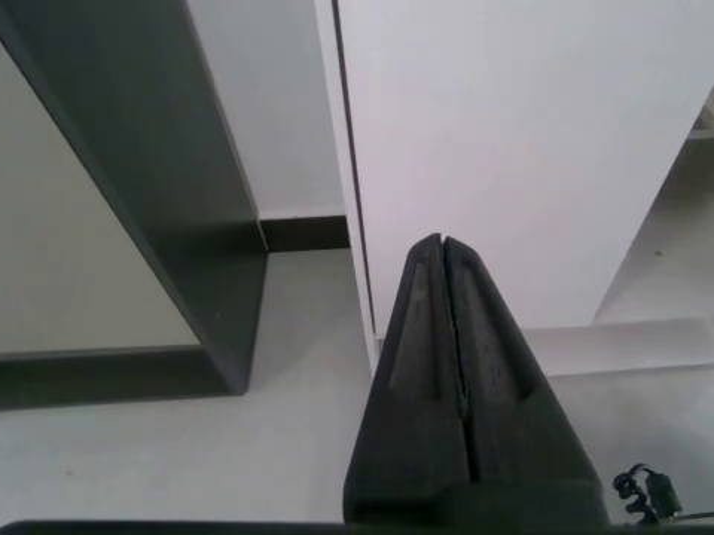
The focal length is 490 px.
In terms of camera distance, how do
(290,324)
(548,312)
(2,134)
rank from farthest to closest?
1. (290,324)
2. (548,312)
3. (2,134)

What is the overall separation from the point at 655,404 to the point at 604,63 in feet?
1.560

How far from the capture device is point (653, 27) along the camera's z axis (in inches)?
10.67

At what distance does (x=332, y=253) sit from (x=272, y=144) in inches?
8.27

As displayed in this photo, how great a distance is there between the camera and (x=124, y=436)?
63.4cm

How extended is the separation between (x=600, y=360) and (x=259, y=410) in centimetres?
44.5

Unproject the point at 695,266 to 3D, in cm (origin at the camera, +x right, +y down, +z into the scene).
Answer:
(39.9, -0.1, 53.3)

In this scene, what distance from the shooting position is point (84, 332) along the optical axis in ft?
1.734

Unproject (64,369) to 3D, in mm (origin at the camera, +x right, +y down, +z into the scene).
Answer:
(-382, 135, 672)

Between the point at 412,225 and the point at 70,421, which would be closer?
the point at 412,225

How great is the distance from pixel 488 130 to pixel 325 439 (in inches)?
16.90

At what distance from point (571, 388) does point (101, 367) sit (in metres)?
0.619

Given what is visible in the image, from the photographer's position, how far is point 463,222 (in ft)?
1.318

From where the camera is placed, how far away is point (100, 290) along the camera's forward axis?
477 mm

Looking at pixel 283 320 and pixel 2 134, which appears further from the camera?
pixel 283 320

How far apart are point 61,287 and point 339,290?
0.368m

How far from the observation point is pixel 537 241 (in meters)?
0.416

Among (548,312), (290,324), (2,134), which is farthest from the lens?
(290,324)

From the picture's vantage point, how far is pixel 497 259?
0.435 metres

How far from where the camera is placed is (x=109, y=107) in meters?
0.387

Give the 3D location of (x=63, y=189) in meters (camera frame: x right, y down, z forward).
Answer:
(-0.218, -0.058, 0.384)

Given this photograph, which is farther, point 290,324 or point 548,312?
point 290,324

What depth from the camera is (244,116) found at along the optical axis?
62.4cm
